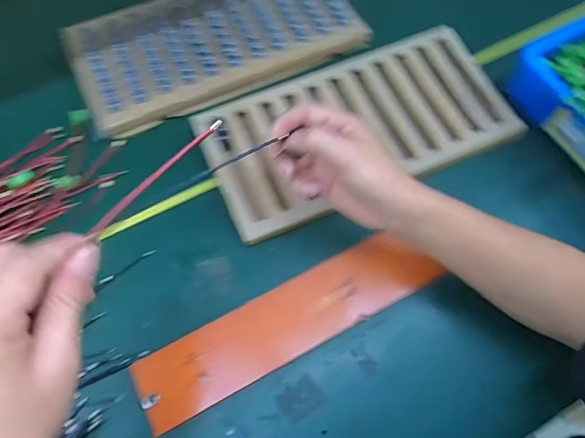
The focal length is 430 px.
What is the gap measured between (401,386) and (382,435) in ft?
0.162

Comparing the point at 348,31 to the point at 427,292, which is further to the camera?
the point at 348,31

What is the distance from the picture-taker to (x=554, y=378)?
15.53 inches

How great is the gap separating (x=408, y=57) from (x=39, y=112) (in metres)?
0.486

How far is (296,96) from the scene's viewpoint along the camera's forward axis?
53.1 centimetres

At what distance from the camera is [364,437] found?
1.345 feet

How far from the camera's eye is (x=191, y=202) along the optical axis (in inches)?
19.30

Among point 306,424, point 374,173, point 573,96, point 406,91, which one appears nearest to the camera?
point 374,173

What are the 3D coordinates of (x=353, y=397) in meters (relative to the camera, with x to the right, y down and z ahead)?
(0.060, 0.177, 0.422)

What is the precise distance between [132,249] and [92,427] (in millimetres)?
178

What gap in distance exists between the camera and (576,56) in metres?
0.484

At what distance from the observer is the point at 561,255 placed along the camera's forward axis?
374 millimetres

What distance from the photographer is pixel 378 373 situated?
43.0cm

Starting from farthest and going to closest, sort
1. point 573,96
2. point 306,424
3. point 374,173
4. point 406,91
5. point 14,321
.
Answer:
point 406,91 > point 573,96 > point 306,424 > point 374,173 > point 14,321

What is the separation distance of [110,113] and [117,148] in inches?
1.65

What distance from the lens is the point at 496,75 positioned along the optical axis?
58.7 centimetres

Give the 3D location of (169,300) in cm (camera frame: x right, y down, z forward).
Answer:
(-13.1, 8.7, 45.9)

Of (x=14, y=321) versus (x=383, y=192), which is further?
(x=383, y=192)

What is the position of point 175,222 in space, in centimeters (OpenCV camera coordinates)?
(-13.2, 0.4, 48.6)

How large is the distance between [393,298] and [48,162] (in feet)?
1.403

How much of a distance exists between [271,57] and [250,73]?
0.137ft

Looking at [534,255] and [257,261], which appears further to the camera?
[257,261]

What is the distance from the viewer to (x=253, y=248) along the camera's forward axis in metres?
0.469
